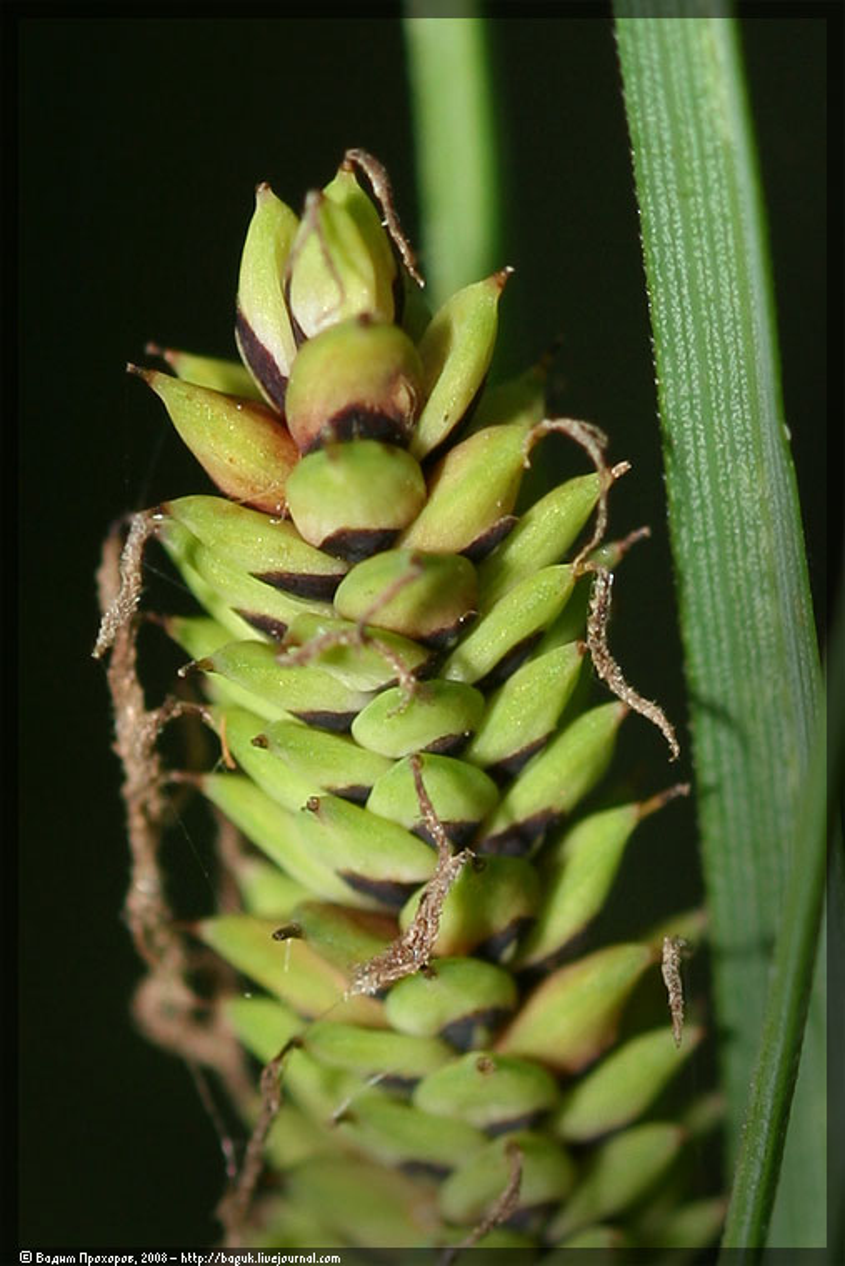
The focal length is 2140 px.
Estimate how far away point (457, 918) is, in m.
0.04
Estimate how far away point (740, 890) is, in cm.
4.1
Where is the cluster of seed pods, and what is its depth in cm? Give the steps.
Pixel: (412, 760)
Opposite edges: (320, 194), (495, 1243)
Size in the image = √((495 − 320)² + (1243 − 194)²) = 1063 px
Real size ≈ 2.0 cm
Distance = focal length × real size ÷ size in the image = 2140 × 2.0 ÷ 1063 = 4.0 cm
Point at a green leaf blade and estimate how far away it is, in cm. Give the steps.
Pixel: (725, 528)
Opposite edges: (675, 4), (800, 1236)
Size in the image = √((800 − 675)² + (1236 − 4)²) = 1238 px
Real size ≈ 2.2 cm
Distance = focal length × real size ÷ size in the image = 2140 × 2.2 ÷ 1238 = 3.8 cm
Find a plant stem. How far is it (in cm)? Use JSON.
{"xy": [454, 147], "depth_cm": 4.4}
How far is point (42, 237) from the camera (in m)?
0.06
